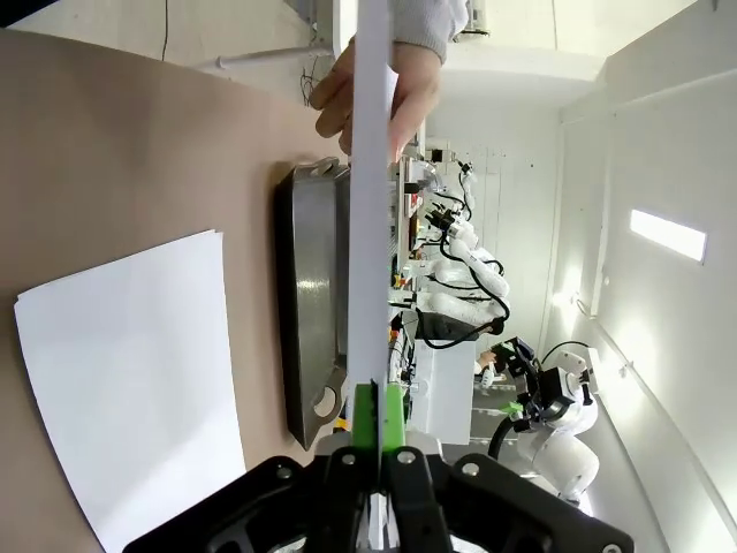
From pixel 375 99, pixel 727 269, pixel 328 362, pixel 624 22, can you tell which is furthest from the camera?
pixel 624 22

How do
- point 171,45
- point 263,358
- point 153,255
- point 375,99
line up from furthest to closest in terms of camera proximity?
1. point 171,45
2. point 263,358
3. point 153,255
4. point 375,99

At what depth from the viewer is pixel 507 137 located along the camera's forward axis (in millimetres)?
4100

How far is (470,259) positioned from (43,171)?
214.5 cm

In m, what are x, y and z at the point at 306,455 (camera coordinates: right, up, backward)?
(-0.100, -0.285, -0.638)

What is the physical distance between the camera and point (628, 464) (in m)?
2.390

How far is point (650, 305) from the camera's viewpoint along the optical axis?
2325mm

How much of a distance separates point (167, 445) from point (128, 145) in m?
0.223

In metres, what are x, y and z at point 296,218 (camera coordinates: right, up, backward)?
(-0.093, 0.083, -0.536)

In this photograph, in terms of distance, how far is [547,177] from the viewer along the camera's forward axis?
4.117m

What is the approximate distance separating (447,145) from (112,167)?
14.342 feet

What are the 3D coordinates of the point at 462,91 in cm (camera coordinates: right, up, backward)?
(93.9, 188.6, -377.5)

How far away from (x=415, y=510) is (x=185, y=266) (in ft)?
0.932

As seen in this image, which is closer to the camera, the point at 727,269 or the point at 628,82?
the point at 727,269

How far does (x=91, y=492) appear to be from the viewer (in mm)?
197

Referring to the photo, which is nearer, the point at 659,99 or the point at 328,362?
the point at 328,362

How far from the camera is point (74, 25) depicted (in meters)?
0.808

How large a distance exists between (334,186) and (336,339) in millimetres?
280

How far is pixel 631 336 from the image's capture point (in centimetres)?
258.7

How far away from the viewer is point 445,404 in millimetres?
2336

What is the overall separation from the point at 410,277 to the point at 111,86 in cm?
258.4

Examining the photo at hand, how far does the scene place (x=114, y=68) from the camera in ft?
0.661

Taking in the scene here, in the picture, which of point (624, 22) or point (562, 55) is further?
point (624, 22)
